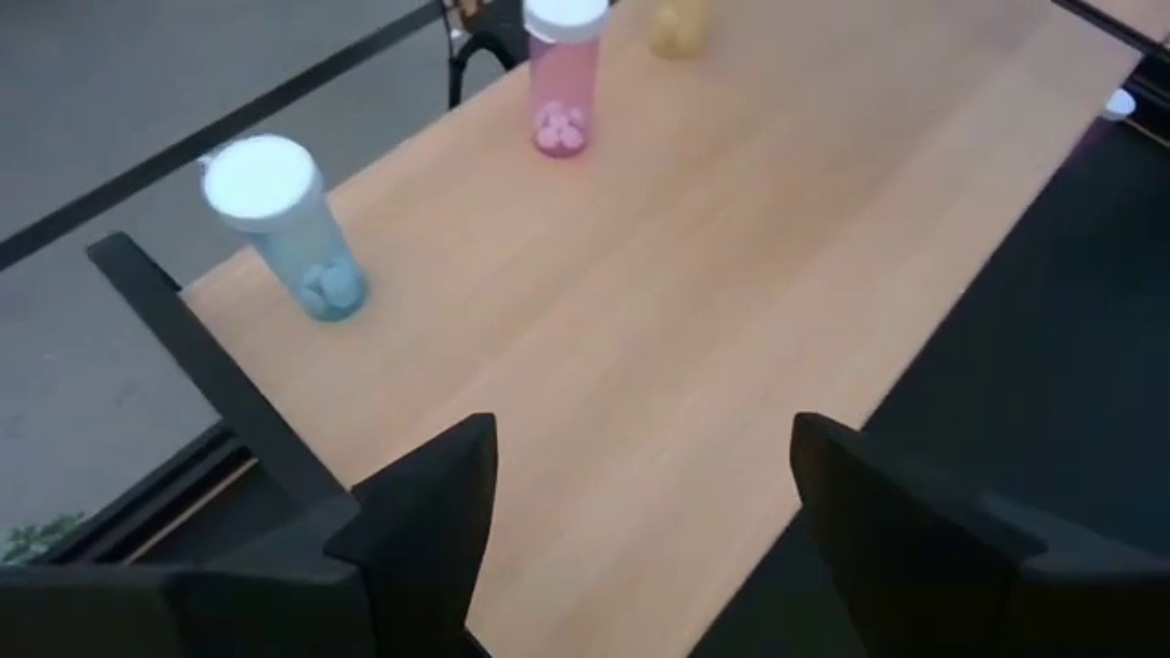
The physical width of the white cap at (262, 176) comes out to 3 cm.
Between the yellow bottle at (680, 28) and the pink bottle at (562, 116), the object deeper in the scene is the yellow bottle.
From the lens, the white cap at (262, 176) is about 15 cm away.
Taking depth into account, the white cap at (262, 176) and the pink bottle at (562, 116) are 11 cm apart.
